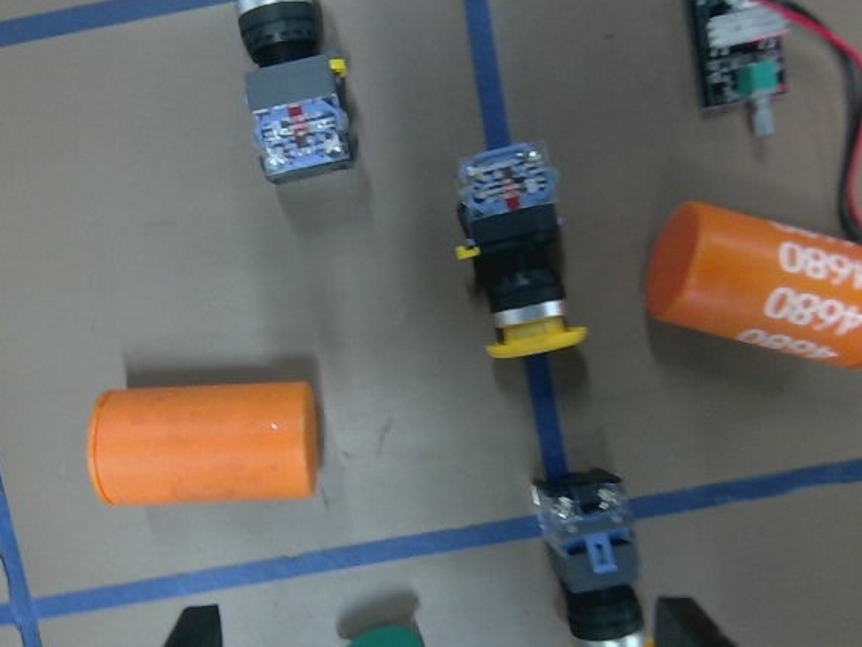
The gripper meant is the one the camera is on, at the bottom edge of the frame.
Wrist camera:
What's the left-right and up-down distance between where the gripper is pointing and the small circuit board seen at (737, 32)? 5.0 inches to the right, then 6.8 inches up
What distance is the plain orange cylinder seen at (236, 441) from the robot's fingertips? ~4.8 inches
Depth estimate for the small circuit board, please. ~10.8 inches
